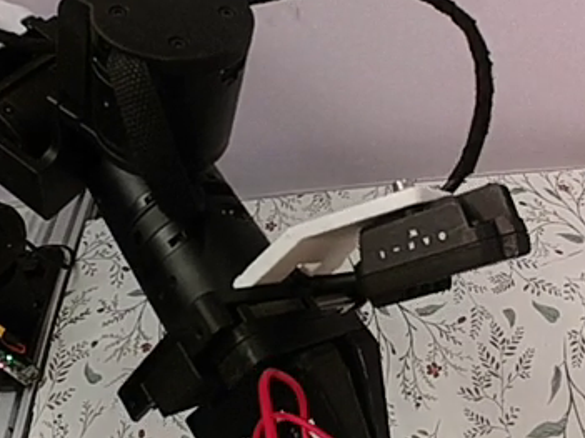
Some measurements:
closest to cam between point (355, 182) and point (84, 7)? That's point (84, 7).
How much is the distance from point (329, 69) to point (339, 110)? Estimated: 57 millimetres.
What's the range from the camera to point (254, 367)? Point (254, 367) sits about 165 millimetres away.
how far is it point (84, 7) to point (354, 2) That's roughly 471 millimetres.
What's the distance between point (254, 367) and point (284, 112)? Best guess: 544 millimetres.
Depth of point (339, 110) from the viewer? Point (339, 110) sits about 681 millimetres away.
